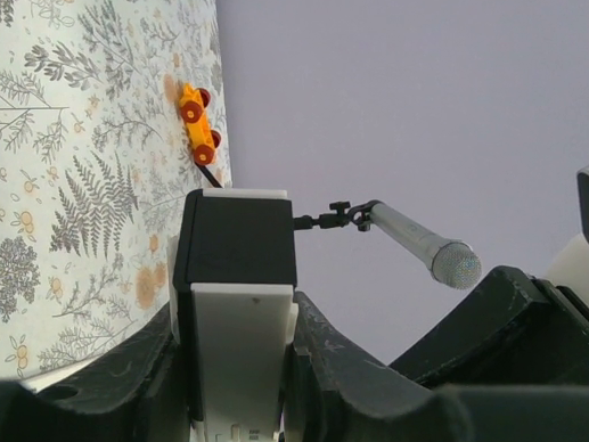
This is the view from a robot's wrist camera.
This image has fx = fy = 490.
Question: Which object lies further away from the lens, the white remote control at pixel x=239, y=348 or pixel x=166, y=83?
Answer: Pixel x=166, y=83, it's more distant.

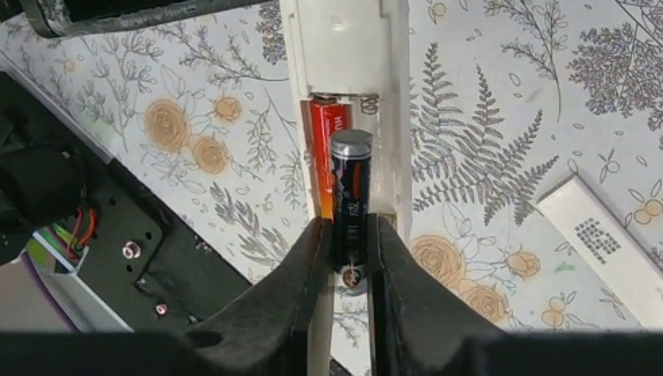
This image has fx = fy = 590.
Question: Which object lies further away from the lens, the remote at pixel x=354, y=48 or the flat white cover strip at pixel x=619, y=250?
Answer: The flat white cover strip, it's more distant.

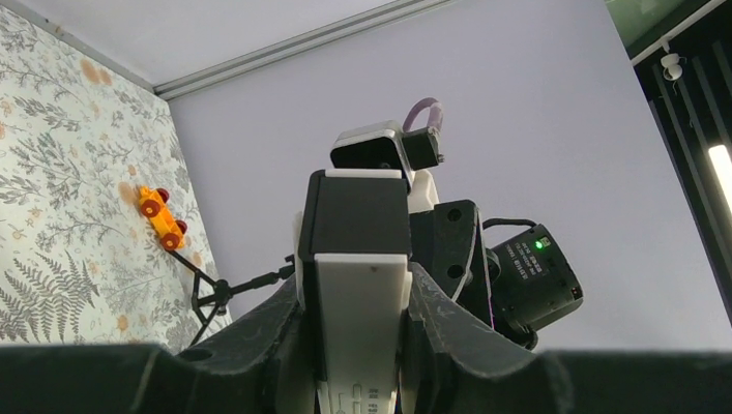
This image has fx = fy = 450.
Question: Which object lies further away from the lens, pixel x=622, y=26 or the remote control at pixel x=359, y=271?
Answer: Pixel x=622, y=26, it's more distant.

